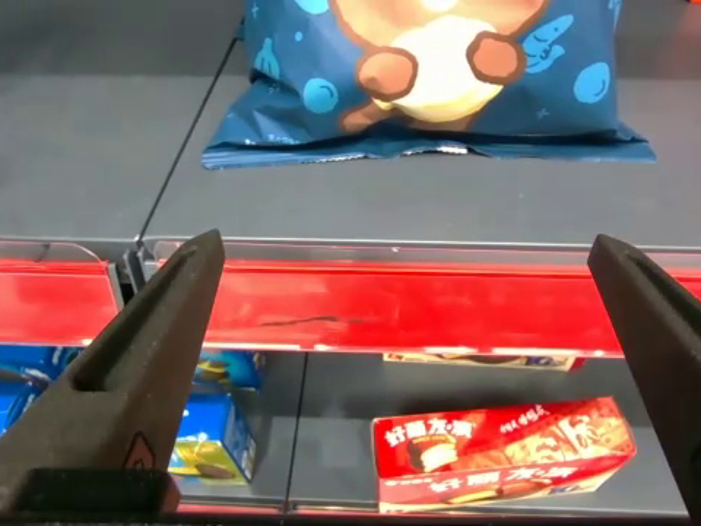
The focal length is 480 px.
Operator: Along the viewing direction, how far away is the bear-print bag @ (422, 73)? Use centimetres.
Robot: 17.6 centimetres
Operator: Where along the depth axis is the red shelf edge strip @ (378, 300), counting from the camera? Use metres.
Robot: 0.195 metres
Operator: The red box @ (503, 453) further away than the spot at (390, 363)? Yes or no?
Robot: No
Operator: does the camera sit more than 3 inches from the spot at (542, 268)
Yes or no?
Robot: Yes
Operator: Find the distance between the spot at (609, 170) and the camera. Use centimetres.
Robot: 20.4 centimetres
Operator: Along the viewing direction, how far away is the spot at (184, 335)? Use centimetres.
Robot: 9.6 centimetres
